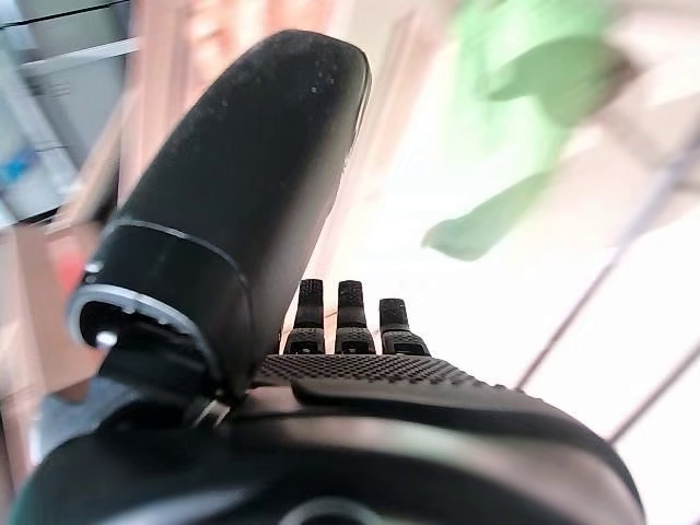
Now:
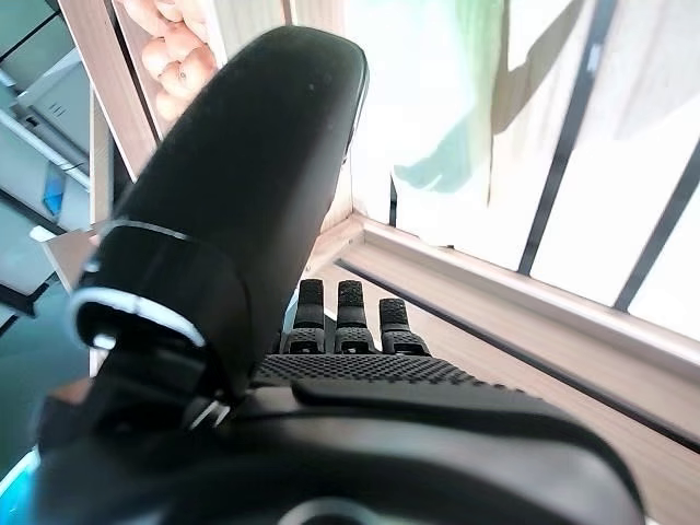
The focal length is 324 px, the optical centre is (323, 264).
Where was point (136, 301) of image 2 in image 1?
on the gripper
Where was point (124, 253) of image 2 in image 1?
on the gripper
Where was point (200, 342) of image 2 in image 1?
on the gripper
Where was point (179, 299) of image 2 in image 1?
on the gripper
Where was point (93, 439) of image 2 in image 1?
on the gripper
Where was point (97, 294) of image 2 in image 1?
on the gripper
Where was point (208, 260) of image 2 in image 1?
on the gripper
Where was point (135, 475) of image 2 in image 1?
on the gripper
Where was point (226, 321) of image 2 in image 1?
on the gripper
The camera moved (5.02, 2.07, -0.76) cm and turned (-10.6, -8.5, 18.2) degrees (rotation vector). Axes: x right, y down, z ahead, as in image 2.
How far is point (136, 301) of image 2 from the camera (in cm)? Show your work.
In image 1: it moves with the camera, so can't triangulate
Depth by eye: about 4.9 cm
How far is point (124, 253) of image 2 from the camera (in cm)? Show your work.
In image 1: it moves with the camera, so can't triangulate
Depth by eye: about 5.2 cm
